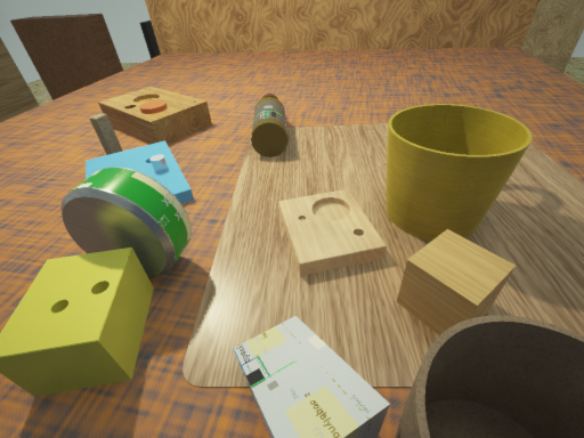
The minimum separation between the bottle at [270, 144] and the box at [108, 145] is 0.182m.
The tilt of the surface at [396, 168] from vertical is 6 deg.
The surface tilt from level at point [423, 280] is 90 deg.
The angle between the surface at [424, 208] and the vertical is 7 deg.
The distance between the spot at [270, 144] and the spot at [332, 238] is 0.182m.
